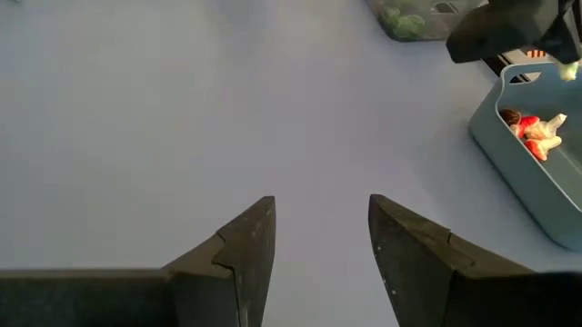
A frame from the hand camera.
- Next: pixel (466,203) or pixel (55,256), which is closer to the camera?
1. pixel (55,256)
2. pixel (466,203)
- 1. pixel (55,256)
- How far is pixel (300,276) from where the picture was taken?
1. 17 inches
2. 10 inches
- 2. 10 inches
- Please tell me the depth of pixel (491,19) as seen from the camera.
1. 4 inches
2. 8 inches
- 2. 8 inches
- Kindly provide the distance between pixel (223,260) and pixel (55,256).
1. 1 inch
2. 9 inches
3. 2 inches
4. 4 inches
- 2. 9 inches
- Any idea how far pixel (491,19) is from pixel (466,203)?
1. 7 inches
2. 3 inches
- 1. 7 inches
